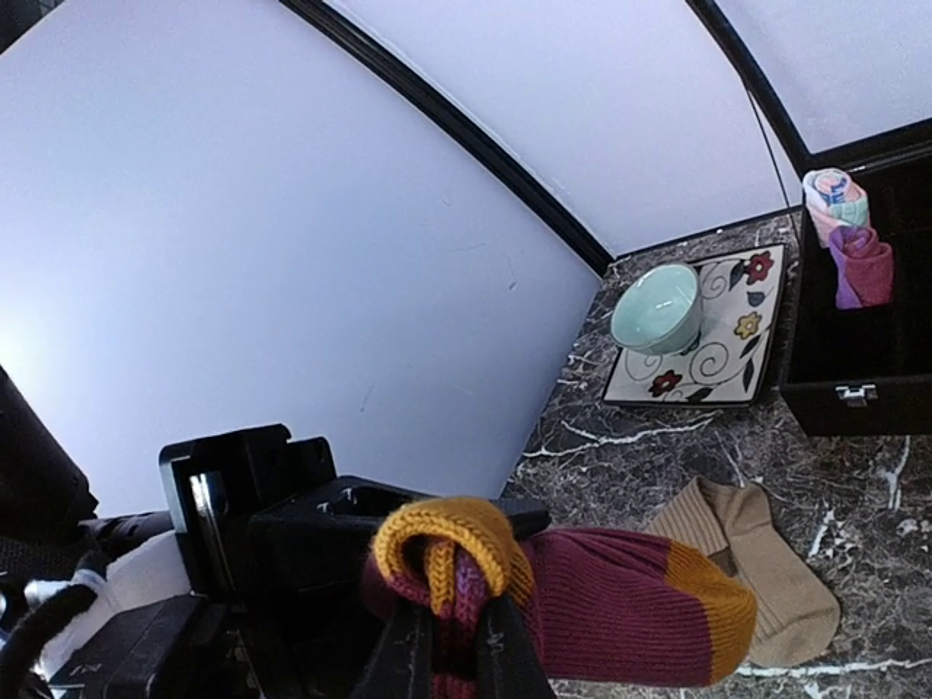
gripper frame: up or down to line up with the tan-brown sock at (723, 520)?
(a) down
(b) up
(a)
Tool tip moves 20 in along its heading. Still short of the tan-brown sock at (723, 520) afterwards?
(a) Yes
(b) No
(b)
